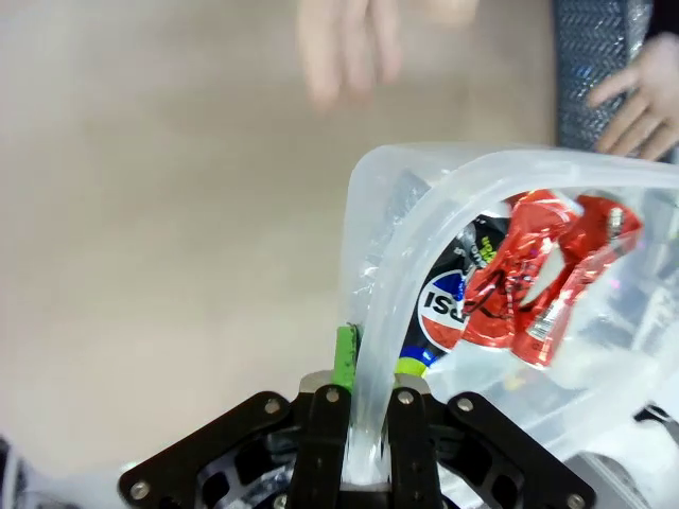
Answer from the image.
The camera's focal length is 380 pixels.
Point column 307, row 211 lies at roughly 392 millimetres from the camera.
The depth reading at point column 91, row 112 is 266 millimetres.
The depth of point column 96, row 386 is 380 millimetres.
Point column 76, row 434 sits 394 millimetres from the camera.
